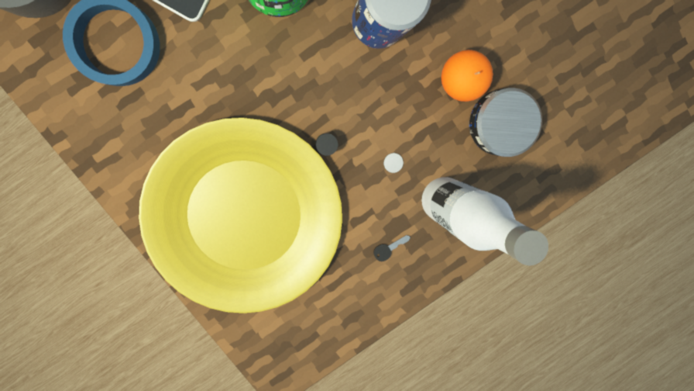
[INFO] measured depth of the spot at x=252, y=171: 55.6 centimeters
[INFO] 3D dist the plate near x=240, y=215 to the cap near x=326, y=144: 14.4 centimeters
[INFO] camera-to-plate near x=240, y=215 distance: 56.4 centimeters
